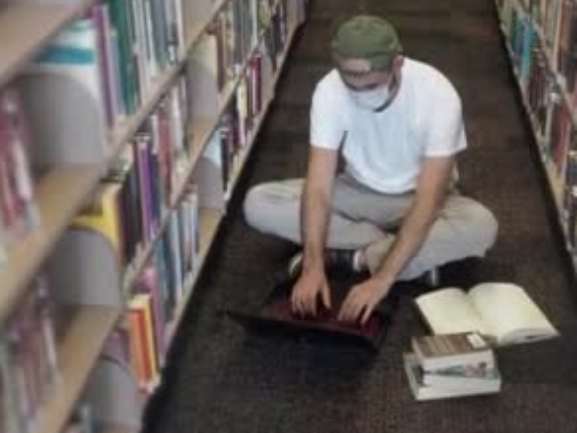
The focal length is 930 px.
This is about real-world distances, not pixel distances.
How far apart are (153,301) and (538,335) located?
1.02m

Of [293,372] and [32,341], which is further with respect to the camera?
[293,372]

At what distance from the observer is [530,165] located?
137 inches

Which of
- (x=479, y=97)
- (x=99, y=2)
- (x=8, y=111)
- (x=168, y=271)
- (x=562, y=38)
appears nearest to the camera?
(x=8, y=111)

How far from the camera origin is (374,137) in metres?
2.59

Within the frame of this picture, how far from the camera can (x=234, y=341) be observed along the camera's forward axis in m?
2.51

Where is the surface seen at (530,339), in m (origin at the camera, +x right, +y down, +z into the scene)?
(0.64, 0.33, 2.46)

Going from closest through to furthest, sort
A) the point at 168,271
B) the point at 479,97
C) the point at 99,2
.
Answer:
the point at 99,2
the point at 168,271
the point at 479,97

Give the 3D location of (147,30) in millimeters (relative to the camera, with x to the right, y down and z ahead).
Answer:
(-304, -402, 2037)

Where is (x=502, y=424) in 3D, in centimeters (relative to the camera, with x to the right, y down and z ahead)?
(50, 49, 219)

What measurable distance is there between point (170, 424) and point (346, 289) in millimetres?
609

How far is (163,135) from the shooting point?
2215 mm

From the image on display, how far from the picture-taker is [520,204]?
3.17 metres

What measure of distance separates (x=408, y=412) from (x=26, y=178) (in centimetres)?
113

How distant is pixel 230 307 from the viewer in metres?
2.65

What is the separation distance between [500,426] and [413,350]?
11.7 inches

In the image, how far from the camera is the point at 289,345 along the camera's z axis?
8.12 feet

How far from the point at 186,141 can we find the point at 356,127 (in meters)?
0.47

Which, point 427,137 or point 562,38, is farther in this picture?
point 562,38

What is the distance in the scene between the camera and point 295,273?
8.56 feet

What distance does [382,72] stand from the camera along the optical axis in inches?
89.5

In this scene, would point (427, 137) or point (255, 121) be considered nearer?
point (427, 137)

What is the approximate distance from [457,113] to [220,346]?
2.86 ft
